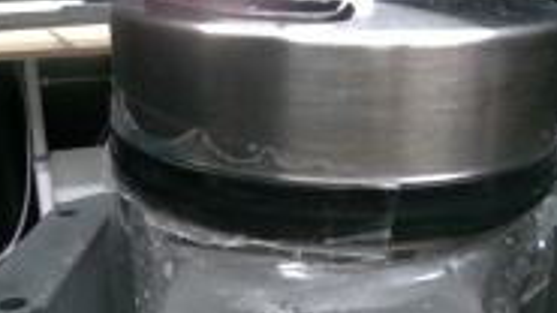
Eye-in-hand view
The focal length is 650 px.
Estimate depth: the spot at (16, 1).
1. 1.78 m
2. 0.68 m
3. 1.10 m
1. 1.78 m

What's the 3D distance the spot at (239, 218) to the spot at (311, 130) (m)?
0.01 m

Camera-to-spot at (4, 109) range?
1. 1.92 m
2. 19.13 m
3. 8.89 m
4. 4.13 m
1. 1.92 m

Give me the depth of the spot at (254, 278).
1. 0.06 m
2. 0.09 m
3. 0.04 m
1. 0.06 m

Report the point-to-point distance between the spot at (46, 25) and the spot at (16, 1).
1. 0.20 m
2. 0.11 m
3. 0.38 m
3. 0.38 m

Need depth of the spot at (311, 130) from the camera.
1. 0.06 m
2. 0.03 m
1. 0.06 m

Has the spot at (46, 25) got more than 1.9 m of space between it and the camera?
1. No
2. Yes
1. No

Estimate the camera's range to the spot at (28, 16).
1. 2.56 m
2. 1.56 m
2. 1.56 m

